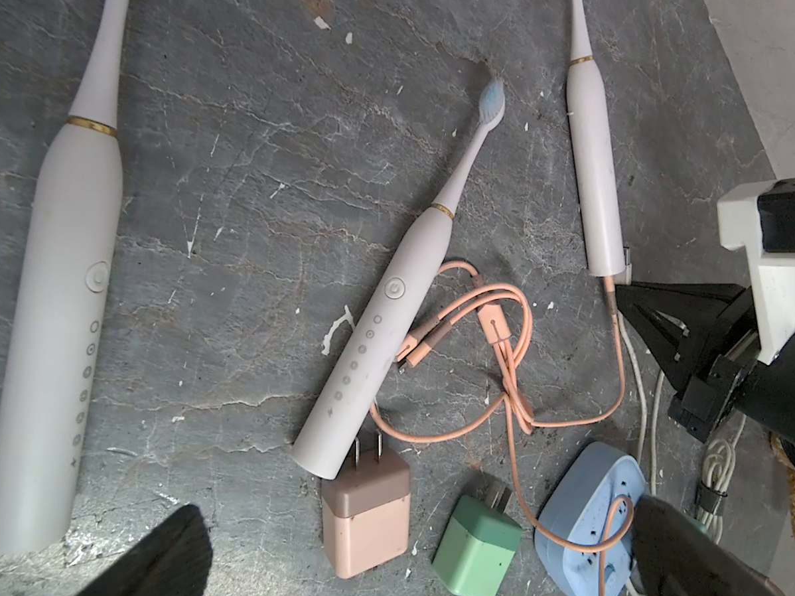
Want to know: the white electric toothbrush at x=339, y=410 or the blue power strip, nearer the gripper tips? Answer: The white electric toothbrush.
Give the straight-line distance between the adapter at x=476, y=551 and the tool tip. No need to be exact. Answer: Around 19 centimetres to the adapter at x=476, y=551.
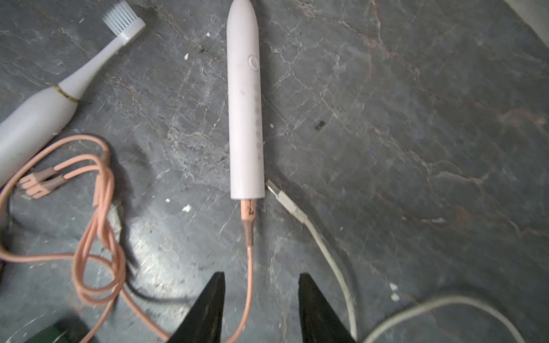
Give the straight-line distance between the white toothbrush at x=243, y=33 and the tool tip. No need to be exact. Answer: Around 14 centimetres to the white toothbrush at x=243, y=33.
